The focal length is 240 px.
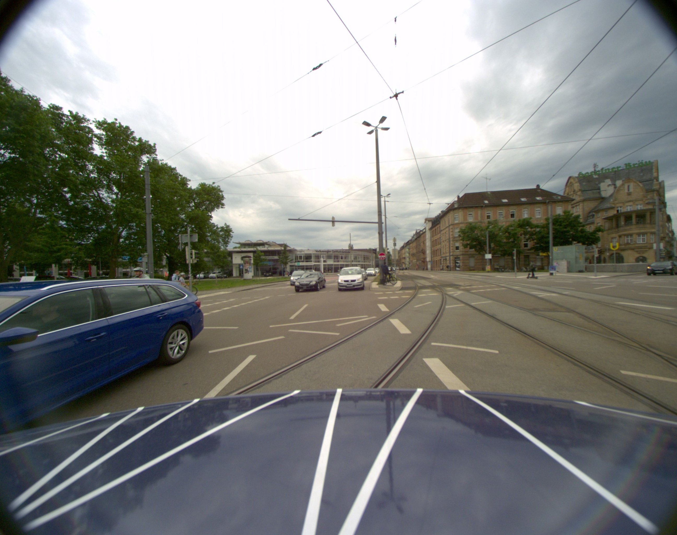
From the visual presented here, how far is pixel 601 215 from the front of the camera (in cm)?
5724

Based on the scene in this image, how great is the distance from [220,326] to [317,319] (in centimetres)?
297

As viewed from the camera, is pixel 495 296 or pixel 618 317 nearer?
pixel 618 317

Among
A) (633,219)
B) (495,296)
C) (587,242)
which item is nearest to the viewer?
(495,296)

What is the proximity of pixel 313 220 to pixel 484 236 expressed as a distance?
39245 mm

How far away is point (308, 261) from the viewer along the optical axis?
6798 cm

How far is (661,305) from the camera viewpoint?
898 cm

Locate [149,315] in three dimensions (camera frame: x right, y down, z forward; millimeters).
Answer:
(-2972, 710, 3718)

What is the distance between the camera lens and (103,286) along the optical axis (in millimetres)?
27415

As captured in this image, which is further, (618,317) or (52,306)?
(618,317)

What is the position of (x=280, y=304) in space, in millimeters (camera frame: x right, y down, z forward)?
(-2839, 1663, 11350)

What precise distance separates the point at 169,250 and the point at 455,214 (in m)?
60.2

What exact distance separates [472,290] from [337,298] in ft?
31.0

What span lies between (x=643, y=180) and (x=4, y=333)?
3957 inches

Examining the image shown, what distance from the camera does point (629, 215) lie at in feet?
174

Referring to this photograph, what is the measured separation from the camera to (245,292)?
19.9m

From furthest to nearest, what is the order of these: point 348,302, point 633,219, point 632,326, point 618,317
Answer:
point 633,219 → point 348,302 → point 618,317 → point 632,326

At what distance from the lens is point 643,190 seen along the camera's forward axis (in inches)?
2319

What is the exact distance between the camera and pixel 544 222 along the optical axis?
54008 mm

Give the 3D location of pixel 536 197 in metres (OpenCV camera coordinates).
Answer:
(45.73, -16.81, 55.21)

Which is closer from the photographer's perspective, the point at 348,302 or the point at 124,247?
the point at 348,302

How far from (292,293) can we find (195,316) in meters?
12.5

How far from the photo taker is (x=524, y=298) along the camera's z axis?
38.4 ft
